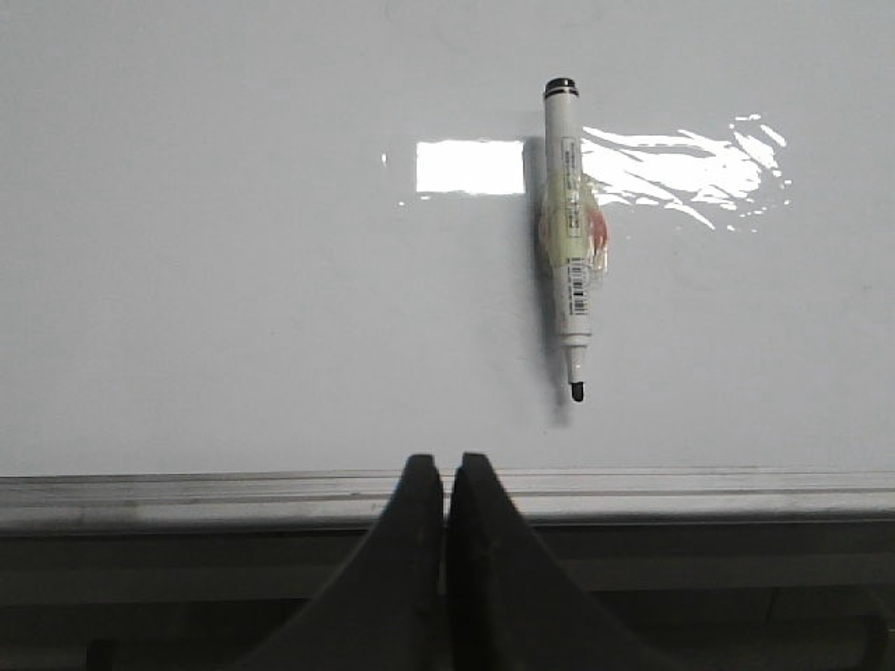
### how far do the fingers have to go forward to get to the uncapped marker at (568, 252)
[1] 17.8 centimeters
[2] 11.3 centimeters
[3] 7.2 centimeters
[1]

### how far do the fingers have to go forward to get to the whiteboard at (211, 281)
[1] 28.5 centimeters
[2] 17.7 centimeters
[2]

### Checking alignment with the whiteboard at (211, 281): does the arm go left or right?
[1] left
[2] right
[1]

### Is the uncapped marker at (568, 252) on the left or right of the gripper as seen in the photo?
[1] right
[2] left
[1]

